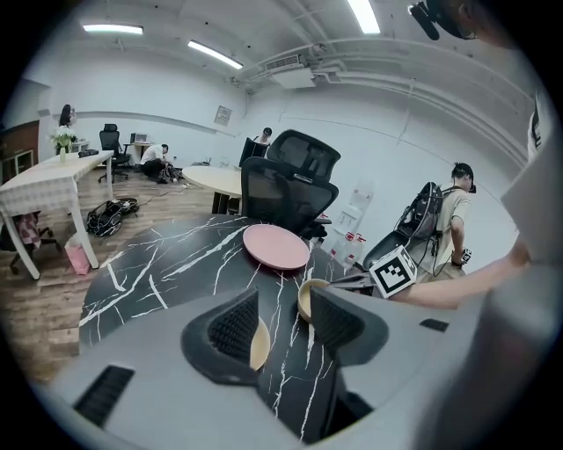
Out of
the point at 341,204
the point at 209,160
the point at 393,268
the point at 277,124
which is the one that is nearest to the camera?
the point at 393,268

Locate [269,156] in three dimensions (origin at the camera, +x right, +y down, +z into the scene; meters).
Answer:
(-0.054, -0.304, 0.547)

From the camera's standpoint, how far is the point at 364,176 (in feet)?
5.862

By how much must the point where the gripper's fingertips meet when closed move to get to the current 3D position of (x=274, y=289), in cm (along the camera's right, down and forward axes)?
(-2.6, 11.8, 21.6)

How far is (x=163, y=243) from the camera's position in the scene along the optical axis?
30.4 centimetres

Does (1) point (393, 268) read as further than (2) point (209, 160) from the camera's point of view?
No

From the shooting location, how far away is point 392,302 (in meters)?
0.048

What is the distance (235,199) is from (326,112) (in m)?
2.492

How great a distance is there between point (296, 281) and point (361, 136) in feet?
7.987

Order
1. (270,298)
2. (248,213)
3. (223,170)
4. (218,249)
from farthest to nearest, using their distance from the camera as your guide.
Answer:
(223,170) → (248,213) → (218,249) → (270,298)

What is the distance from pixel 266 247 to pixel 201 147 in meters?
4.347

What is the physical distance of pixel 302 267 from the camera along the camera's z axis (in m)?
0.447

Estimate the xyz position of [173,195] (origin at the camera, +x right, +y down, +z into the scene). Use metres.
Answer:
(-1.910, -0.512, 1.937)

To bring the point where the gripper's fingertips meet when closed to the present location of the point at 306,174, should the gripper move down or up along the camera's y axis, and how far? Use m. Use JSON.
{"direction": "up", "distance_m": 0.269}

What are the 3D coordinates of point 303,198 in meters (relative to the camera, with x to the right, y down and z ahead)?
(0.107, -0.134, 0.661)

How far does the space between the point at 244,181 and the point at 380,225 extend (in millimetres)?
1992

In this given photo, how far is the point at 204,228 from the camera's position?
0.437m

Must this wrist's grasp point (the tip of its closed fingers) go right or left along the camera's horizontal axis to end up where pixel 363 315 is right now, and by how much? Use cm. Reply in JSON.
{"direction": "right", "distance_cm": 2.8}

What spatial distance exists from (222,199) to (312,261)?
90.2cm

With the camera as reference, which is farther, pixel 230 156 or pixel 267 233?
pixel 230 156

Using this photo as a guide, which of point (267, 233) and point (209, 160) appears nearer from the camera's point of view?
point (267, 233)

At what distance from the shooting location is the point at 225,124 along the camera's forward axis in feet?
10.910

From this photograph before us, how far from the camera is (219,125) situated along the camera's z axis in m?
3.227

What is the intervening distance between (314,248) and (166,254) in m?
0.559

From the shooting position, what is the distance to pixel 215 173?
1137mm

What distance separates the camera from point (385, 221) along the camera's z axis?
65.19 inches

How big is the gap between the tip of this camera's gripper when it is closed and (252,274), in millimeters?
266
